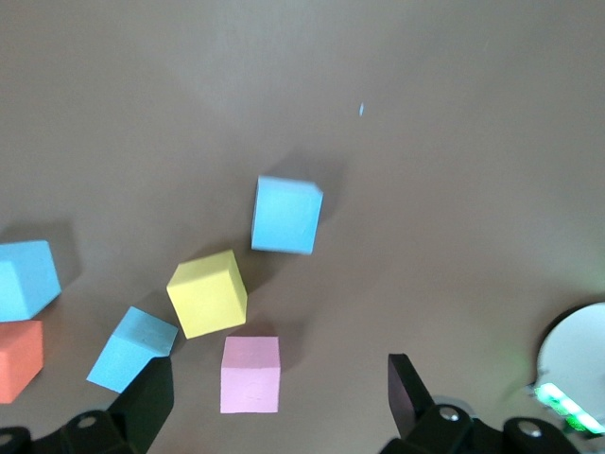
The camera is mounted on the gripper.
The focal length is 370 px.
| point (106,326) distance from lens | 41.8cm |
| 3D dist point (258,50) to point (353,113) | 11.3cm |
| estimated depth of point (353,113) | 38.3cm |
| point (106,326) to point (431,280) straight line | 39.0cm |
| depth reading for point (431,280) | 45.2cm |
